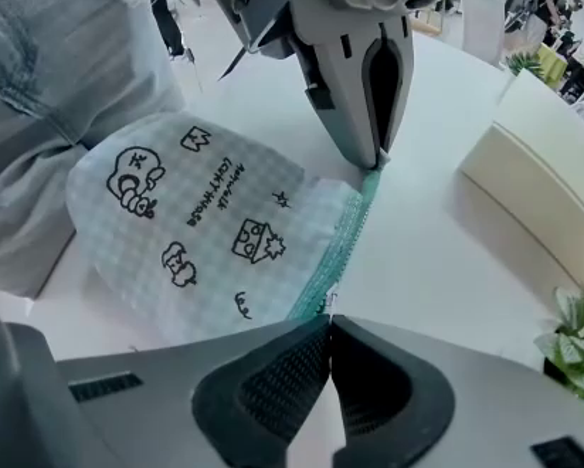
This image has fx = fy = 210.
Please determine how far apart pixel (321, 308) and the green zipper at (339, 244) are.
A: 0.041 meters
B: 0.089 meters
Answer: A
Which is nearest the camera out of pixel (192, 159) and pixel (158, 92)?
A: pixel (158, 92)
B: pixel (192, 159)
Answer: B
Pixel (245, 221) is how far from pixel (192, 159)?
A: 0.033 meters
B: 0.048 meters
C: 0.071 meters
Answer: B
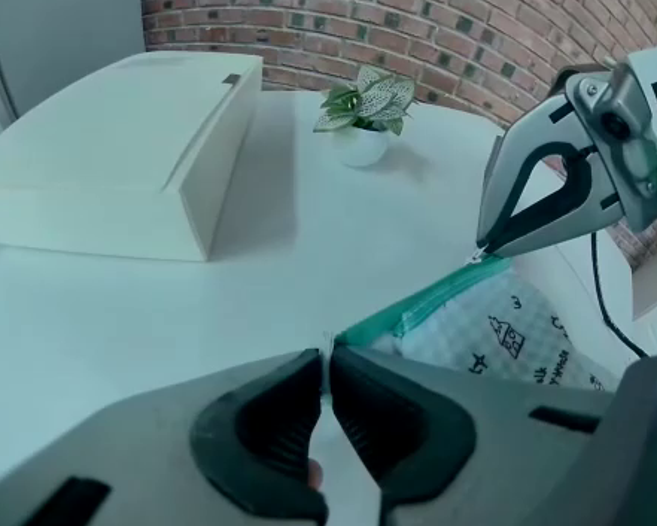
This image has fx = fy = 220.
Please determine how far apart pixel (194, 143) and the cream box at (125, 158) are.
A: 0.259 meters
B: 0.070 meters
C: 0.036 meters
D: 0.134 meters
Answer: C
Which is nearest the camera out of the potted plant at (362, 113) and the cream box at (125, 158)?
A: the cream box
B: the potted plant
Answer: A
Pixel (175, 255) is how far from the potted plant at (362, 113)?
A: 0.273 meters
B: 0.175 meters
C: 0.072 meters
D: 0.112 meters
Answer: B
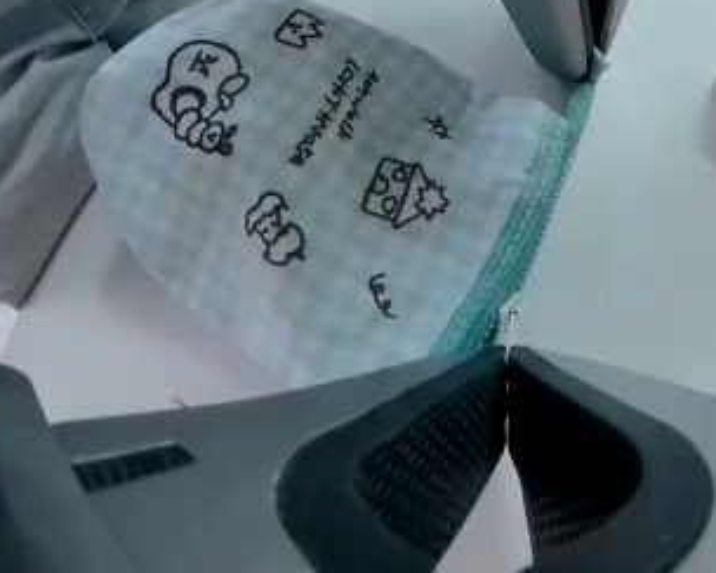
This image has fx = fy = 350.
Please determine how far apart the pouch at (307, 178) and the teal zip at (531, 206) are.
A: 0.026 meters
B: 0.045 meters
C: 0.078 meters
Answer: C
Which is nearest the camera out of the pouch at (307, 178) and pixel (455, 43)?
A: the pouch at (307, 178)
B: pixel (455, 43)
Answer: A
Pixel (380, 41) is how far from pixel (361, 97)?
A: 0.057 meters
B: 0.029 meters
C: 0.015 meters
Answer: B
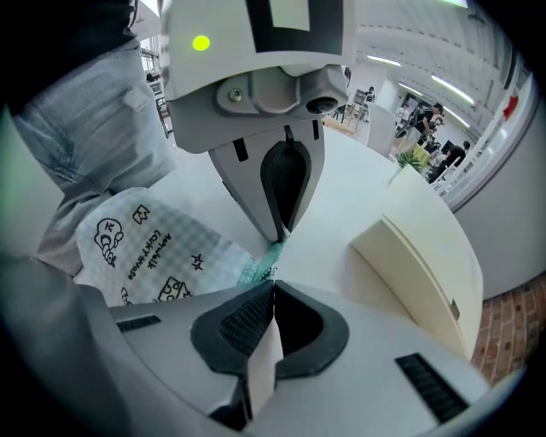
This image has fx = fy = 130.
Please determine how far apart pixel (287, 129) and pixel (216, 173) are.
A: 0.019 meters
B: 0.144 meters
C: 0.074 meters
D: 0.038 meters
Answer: B
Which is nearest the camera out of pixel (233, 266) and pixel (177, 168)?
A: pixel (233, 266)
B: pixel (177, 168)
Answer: A
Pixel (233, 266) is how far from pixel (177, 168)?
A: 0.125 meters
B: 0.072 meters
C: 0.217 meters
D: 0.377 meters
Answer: C
